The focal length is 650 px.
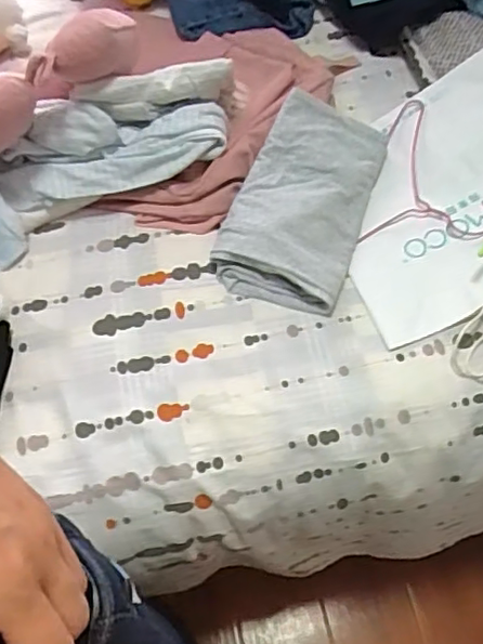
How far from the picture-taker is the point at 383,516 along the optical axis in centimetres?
77.6

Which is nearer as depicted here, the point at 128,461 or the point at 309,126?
the point at 128,461

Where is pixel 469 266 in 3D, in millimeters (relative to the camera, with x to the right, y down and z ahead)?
(268, -65, 753)

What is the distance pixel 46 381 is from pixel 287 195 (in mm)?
358

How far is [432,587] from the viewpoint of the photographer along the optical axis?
1114 mm

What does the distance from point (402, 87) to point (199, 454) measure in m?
0.629

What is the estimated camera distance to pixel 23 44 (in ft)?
3.368

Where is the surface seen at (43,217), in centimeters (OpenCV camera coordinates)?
(-25.4, -13.5, 84.2)

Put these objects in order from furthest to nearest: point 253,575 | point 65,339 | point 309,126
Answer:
1. point 253,575
2. point 309,126
3. point 65,339

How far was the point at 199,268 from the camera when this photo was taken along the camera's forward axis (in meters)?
0.786

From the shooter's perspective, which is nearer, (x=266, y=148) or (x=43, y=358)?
(x=43, y=358)

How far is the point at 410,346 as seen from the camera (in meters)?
0.726

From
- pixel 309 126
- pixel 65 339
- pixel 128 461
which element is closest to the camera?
pixel 128 461

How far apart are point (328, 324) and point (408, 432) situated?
15.0cm

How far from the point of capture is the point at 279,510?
27.75 inches

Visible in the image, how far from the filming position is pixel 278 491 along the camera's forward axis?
2.258ft

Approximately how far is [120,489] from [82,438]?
0.069m

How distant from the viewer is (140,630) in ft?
1.308

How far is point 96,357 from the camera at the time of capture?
73.2 centimetres

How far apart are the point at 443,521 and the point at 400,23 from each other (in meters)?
0.742

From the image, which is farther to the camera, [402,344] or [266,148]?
[266,148]

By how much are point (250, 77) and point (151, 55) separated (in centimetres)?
17.8

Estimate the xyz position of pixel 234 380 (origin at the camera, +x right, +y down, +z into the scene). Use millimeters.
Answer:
(-8, 65, 715)
